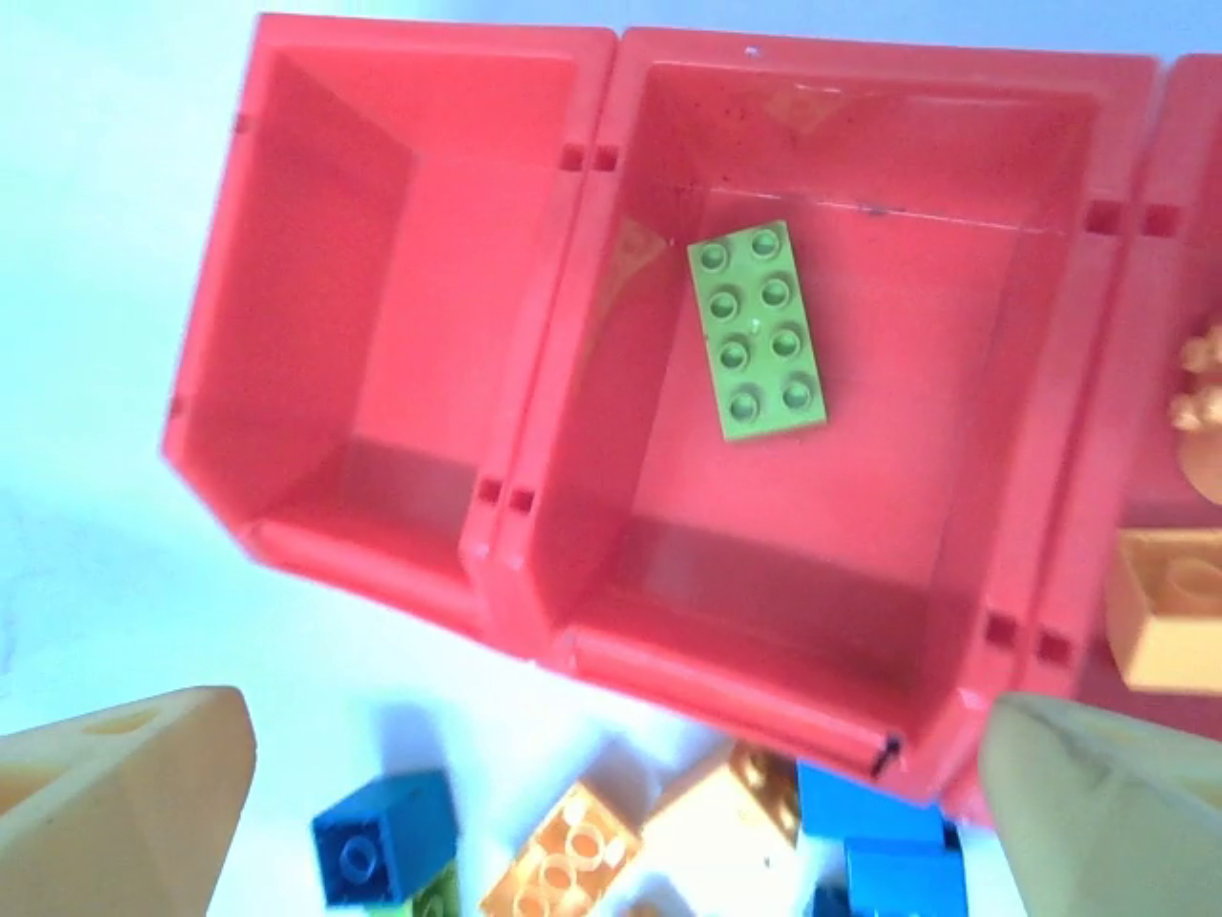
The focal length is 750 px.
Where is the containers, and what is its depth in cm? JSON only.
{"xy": [573, 383], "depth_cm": 19.1}
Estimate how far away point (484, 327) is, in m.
0.283
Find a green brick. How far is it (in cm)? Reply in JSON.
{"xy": [762, 329], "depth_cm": 23.0}
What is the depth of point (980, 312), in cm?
22.8
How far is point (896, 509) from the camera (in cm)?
23.5
